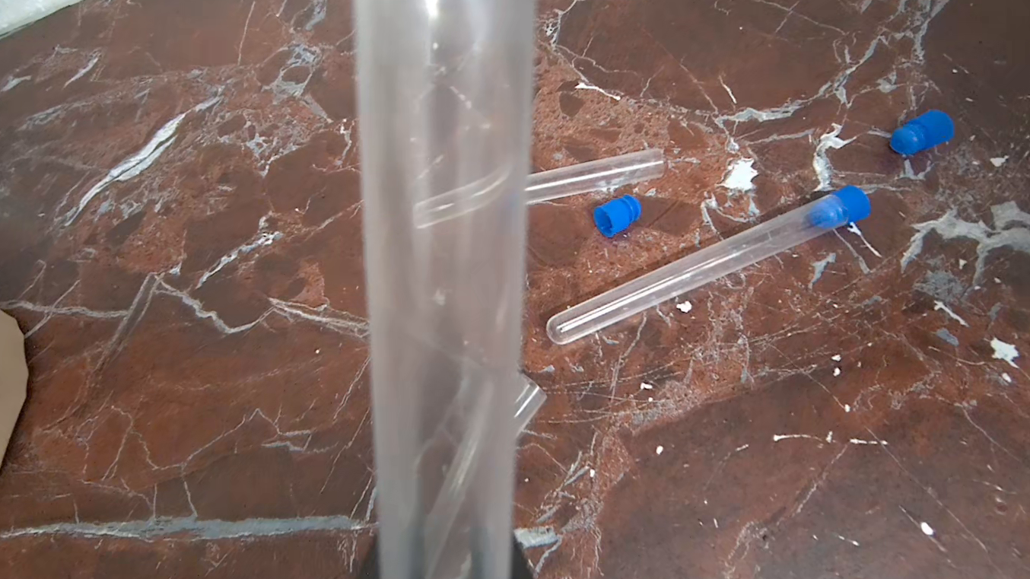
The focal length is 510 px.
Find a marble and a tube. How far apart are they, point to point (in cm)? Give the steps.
Marble: at (850, 470), depth ≈ 20.9 cm
Tube: at (844, 207), depth ≈ 24.0 cm
Difference across the image ≈ 10.5 cm
Depth difference = 24.0 − 20.9 = 3.1 cm
Total distance = √(difference across the image² + depth difference²) = √(10.5² + 3.1²) = 10.9 cm
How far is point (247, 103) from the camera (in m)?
0.35
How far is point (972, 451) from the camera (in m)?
0.20
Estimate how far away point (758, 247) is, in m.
0.24
